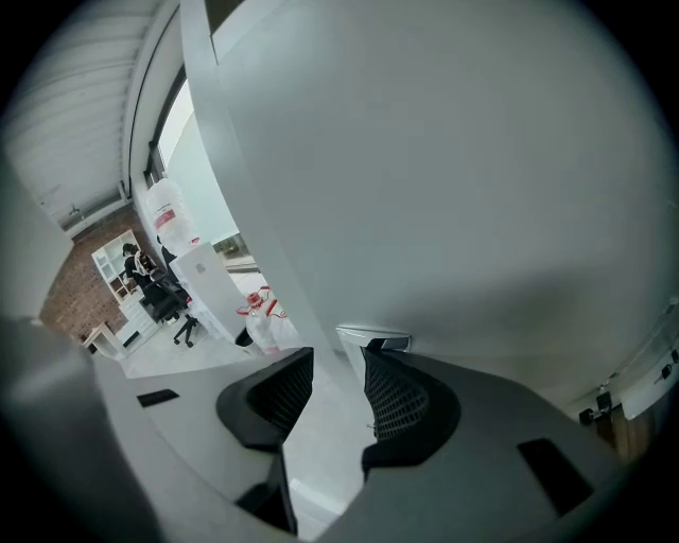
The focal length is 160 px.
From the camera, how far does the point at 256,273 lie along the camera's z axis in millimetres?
1394

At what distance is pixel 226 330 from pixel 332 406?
900 mm

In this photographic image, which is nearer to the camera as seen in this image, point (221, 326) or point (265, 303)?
point (265, 303)

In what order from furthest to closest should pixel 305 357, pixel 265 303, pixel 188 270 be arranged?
pixel 188 270
pixel 265 303
pixel 305 357

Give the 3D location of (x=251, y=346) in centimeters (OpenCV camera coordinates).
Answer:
(-52.6, 48.2, 86.3)

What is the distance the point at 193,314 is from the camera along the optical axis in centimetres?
110.3

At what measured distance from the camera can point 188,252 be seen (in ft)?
2.650

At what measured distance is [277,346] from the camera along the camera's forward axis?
0.751 m

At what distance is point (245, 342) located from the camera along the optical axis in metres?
0.949

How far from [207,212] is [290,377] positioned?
6.498 feet

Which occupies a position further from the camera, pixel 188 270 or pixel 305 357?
pixel 188 270

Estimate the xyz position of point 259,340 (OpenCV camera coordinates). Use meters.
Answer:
(-0.404, 0.377, 0.740)

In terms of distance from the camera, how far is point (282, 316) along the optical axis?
0.631m

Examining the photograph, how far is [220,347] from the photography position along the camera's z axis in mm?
1173

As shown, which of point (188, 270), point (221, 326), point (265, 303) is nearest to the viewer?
point (265, 303)

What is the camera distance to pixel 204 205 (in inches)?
52.53

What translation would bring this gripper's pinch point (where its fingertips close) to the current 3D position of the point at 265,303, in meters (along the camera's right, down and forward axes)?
(-0.339, 0.120, 0.619)

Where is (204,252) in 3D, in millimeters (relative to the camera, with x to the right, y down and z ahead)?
(-901, -101, 901)

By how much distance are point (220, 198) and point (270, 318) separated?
126.9cm

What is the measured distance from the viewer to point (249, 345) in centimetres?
86.8

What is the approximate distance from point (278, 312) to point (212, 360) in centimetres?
110.3

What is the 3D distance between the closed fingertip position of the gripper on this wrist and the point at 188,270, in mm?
1182

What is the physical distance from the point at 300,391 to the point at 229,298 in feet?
4.042

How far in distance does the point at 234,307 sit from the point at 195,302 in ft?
1.108
